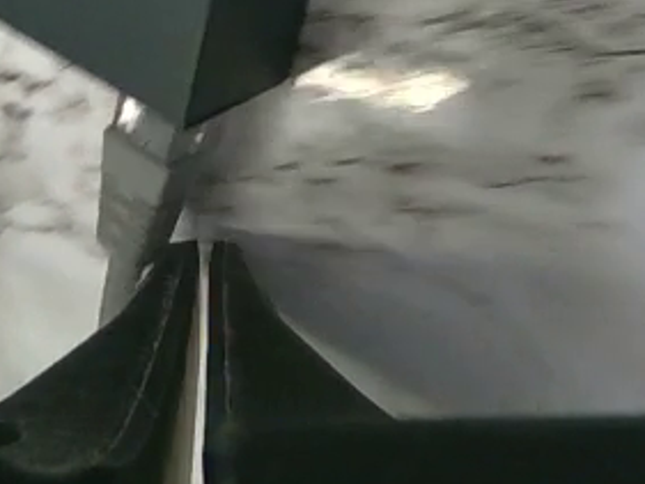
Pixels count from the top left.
Estimate the camera's range to the spot at (198, 115). [m] -> 0.115
Tell me how far into the scene the spot at (607, 63) sits, measured from the camera. [m] -> 0.108
What's the camera's distance to the spot at (333, 37), in m? -> 0.125
